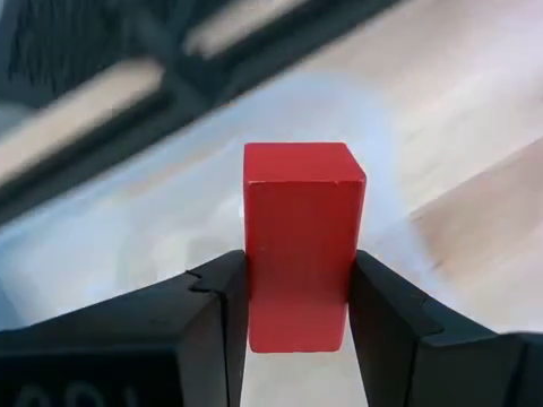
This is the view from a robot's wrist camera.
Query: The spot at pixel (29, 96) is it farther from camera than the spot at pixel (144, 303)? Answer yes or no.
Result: yes
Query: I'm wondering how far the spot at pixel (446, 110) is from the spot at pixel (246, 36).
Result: 10.8 cm
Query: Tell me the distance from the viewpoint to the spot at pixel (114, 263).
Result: 18.9 cm
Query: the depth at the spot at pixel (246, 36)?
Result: 17.9 cm
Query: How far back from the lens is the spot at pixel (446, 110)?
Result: 18.9 cm
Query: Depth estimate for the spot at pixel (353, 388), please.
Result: 18.6 cm
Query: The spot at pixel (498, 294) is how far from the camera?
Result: 18.6 cm
